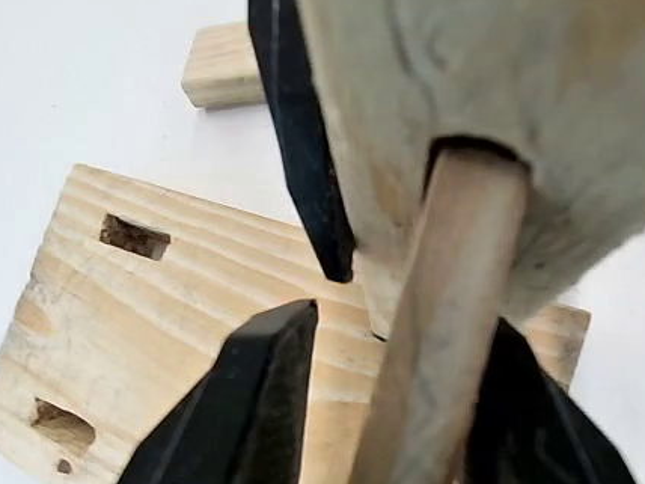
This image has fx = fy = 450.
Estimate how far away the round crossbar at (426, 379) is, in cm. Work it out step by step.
Actual span: about 1.2 cm
Opposite edges: (380, 367), (477, 393)
Span in the image = sqrt((477 - 380)^2 + (393 - 367)^2) = 100 px
Depth = focal length * actual span / span in the image = 450 * 1.2 / 100 = 5.4 cm
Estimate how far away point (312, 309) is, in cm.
8.9
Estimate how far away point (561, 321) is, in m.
0.128
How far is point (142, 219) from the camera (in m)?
0.180
